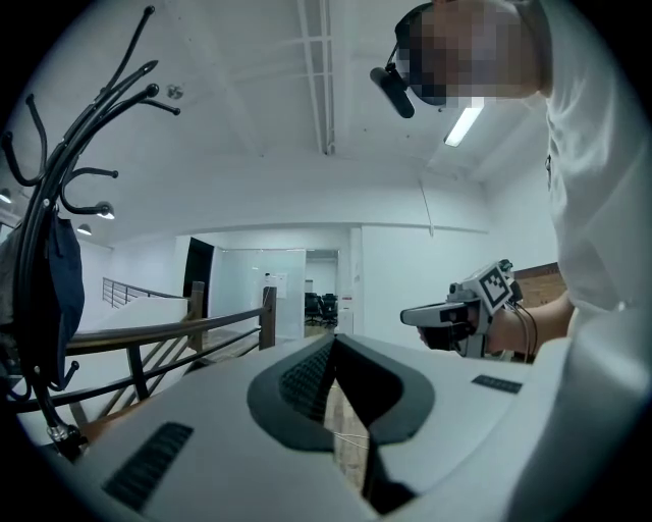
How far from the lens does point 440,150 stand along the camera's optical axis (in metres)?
1.79

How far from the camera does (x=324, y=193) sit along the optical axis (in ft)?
7.13

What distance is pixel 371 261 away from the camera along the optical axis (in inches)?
78.90

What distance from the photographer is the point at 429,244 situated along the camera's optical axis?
6.655 ft

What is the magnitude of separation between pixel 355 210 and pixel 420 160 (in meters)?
1.62

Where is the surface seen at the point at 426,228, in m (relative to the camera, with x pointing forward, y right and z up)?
(2.072, 1.454, 0.462)

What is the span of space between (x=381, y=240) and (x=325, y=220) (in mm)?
820

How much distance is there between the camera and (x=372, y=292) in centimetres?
192.5

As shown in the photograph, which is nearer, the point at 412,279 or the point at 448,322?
the point at 448,322

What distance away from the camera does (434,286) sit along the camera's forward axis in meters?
1.92

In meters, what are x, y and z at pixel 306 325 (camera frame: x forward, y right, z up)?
(5.320, -0.857, -2.419)

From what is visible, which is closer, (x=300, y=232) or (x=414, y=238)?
(x=414, y=238)

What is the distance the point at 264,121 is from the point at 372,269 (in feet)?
9.07

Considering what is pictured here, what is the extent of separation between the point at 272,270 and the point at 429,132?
4.42 meters

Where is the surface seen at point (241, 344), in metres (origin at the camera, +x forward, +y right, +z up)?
(2.894, -1.945, -1.880)

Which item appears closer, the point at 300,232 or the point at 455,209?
the point at 455,209

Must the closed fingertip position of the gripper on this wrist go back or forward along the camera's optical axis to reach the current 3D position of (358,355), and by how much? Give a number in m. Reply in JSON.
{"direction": "back", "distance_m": 0.031}

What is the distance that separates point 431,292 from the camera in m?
1.90

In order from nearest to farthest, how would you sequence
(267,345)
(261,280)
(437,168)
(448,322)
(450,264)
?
(448,322)
(267,345)
(450,264)
(437,168)
(261,280)

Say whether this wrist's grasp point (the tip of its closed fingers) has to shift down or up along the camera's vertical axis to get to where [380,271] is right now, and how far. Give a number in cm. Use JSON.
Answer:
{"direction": "down", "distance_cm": 10.8}

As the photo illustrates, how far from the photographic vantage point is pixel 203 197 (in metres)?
2.25

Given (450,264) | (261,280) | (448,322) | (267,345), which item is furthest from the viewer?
(261,280)

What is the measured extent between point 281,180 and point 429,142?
2480 mm

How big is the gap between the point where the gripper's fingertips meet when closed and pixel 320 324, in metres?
6.24

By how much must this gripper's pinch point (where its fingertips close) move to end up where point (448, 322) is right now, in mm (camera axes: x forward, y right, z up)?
(68, 161, -37)

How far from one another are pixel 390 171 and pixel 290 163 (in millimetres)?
1667

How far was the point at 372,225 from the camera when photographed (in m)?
2.10
